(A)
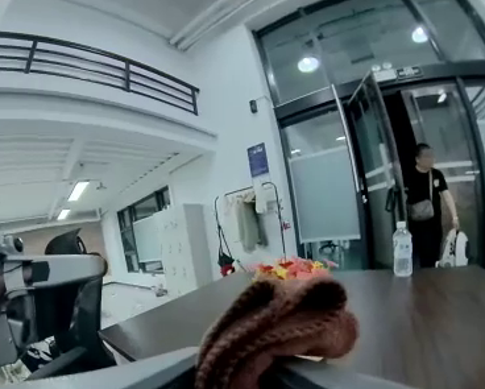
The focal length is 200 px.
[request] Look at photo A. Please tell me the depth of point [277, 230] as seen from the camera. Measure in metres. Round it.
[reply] 2.7 metres
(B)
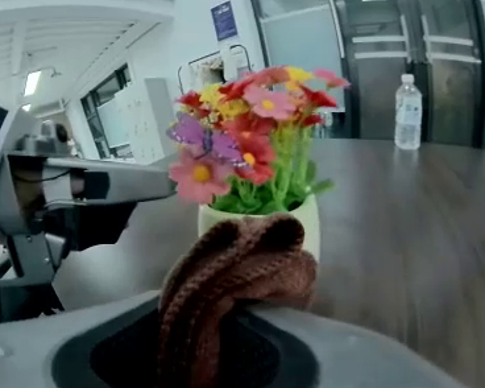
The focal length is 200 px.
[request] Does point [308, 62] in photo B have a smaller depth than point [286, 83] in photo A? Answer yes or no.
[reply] yes
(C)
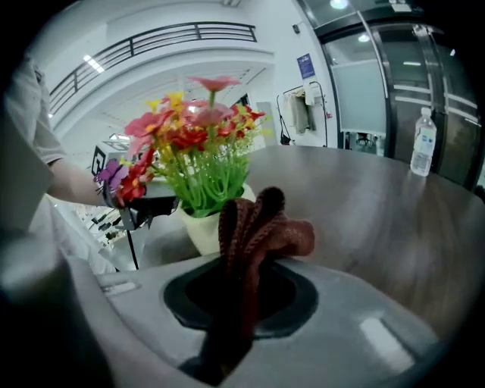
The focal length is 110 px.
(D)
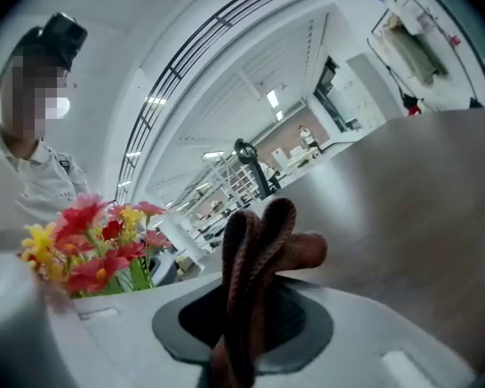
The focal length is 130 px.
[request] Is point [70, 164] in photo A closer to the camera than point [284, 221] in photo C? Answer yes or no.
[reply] no
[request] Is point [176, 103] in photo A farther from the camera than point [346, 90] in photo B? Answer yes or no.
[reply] yes
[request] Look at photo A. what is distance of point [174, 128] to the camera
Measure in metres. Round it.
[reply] 2.8 metres
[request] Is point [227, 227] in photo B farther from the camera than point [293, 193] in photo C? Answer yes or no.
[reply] no
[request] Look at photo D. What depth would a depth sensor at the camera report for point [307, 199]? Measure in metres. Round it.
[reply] 0.3 metres
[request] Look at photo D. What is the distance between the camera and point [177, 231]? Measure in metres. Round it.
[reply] 3.3 metres
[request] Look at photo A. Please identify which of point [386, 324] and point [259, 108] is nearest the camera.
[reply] point [386, 324]
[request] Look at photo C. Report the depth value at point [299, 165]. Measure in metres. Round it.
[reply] 0.4 metres
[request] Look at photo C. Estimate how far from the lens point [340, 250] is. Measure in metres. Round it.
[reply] 0.1 metres
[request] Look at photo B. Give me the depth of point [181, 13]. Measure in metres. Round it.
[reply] 2.1 metres
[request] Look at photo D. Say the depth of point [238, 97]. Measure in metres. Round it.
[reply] 2.9 metres
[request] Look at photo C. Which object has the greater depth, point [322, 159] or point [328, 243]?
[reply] point [322, 159]
